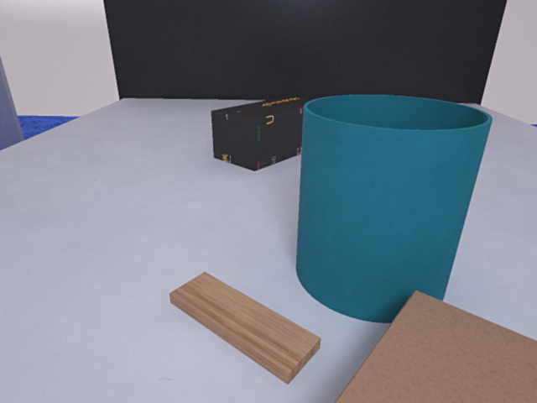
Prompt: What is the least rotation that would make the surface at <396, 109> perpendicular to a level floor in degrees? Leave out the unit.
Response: 0

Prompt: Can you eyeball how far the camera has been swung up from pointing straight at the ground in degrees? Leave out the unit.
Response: 65

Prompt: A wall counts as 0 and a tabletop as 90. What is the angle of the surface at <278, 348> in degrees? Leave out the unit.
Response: 90

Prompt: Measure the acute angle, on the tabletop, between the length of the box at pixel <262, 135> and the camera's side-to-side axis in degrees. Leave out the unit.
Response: 48

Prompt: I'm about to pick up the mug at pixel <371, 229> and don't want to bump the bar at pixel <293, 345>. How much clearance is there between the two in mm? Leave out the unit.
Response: 29

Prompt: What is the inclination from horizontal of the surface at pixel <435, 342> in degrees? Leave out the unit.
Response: 0

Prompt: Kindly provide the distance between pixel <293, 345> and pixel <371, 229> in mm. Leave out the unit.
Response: 71

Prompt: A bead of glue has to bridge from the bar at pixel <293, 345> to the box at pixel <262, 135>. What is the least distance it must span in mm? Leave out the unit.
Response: 207

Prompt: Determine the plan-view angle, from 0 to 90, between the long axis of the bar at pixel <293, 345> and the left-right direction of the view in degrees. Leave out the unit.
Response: 39

